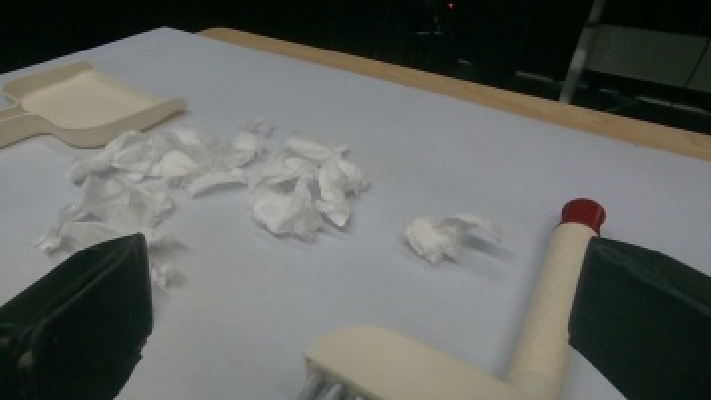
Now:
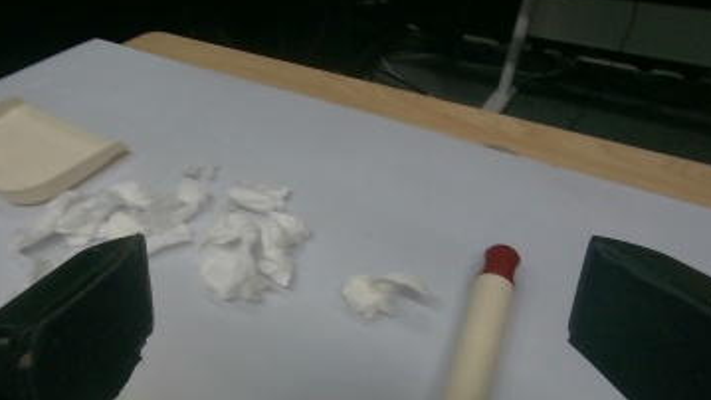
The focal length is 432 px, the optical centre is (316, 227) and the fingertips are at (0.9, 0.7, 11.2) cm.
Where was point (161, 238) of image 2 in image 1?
[214, 177]
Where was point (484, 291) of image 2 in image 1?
[565, 238]
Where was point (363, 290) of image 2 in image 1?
[428, 230]
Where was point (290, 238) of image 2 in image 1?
[348, 183]
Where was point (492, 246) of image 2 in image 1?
[572, 200]
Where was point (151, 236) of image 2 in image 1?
[205, 175]
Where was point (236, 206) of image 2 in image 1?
[293, 155]
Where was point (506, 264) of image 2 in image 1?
[589, 215]
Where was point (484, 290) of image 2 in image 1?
[565, 237]
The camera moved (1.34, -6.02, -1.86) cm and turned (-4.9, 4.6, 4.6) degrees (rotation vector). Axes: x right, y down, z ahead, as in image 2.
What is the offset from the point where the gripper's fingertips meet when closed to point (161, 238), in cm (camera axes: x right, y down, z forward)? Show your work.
In image 1: (214, 177)
Lens distortion: small
With the camera's turn undone = (214, 177) rotated by (4.9, -4.6, -4.6) degrees = (170, 148)
Disparity in y = 148 − 238 = -90 px
Pixels from centre = 148 − 227 = -79 px
Depth = (focal length × move down − pixels from centre × move ahead) ÷ disparity = (432 × (-6.02) − (-79) × (-1.86)) ÷ (-90) = (-2600.64 − 146.94) ÷ (-90) = -2747.58 ÷ (-90) = 30.5 cm
Right of the camera = (x − centre x) × depth ÷ focal length = (161 − 316) × 30.5 ÷ 432 = -10.9 cm
Down from the camera = (y − centre y) × depth ÷ focal length = (238 − 227) × 30.5 ÷ 432 = 0.8 cm
From the fingertips = (right, down, depth) − fingertips = (-10.9, 0.8, 30.5) − (0.9, 0.7, 11.2) = (-11.8, 0.1, 19.3) cm
Would closing now pinch that exact spot? no
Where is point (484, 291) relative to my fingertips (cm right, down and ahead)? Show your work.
In image 1: (565, 238)
Lens distortion: small
With the camera's turn undone = (565, 238) rotated by (4.9, -4.6, -4.6) degrees = (520, 183)
Disparity in y = 183 − 291 = -108 px
Pixels from centre = 183 − 227 = -44 px
Depth = (focal length × move down − pixels from centre × move ahead) ÷ disparity = (432 × (-6.02) − (-44) × (-1.86)) ÷ (-108) = (-2600.64 − 81.84) ÷ (-108) = -2682.48 ÷ (-108) = 24.8 cm
Right of the camera = (x − centre x) × depth ÷ focal length = (484 − 316) × 24.8 ÷ 432 = 9.6 cm
Down from the camera = (y − centre y) × depth ÷ focal length = (291 − 227) × 24.8 ÷ 432 = 3.7 cm
From the fingertips = (right, down, depth) − fingertips = (9.6, 3.7, 24.8) − (0.9, 0.7, 11.2) = (8.7, 3.0, 13.6) cm
Would closing now pinch that exact spot? no
